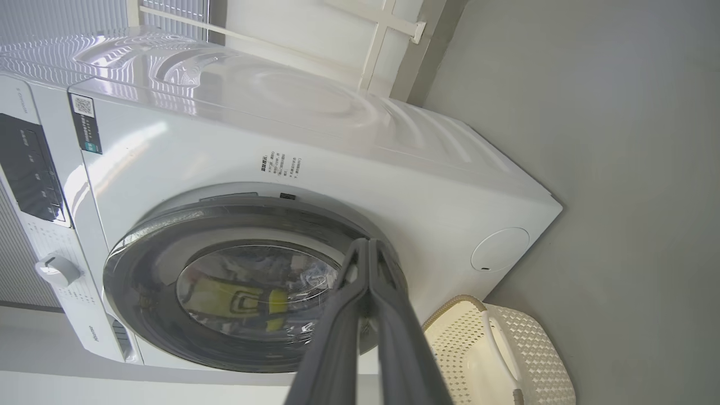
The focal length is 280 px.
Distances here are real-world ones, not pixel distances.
The segment joining the point at (132, 336) and the point at (463, 256) has a length of fifty-nine centimetres.
Judging by eye, the point at (240, 35) is ninety-five centimetres from the camera.
The Euclidean distance from the point at (94, 67) to the point at (149, 225) measures nineteen centimetres.
The Euclidean distance from the point at (267, 116) to the point at (584, 273) measures fifty-one centimetres.
Judging by eye, the point at (584, 273) is forty-one centimetres from the camera.
Of the point at (463, 256) and the point at (267, 116), the one farther from the camera is the point at (463, 256).
The distance from the camera to the point at (94, 67) comes out to twenty-nine centimetres.
The distance between the lens and the point at (132, 336) is forty-six centimetres.
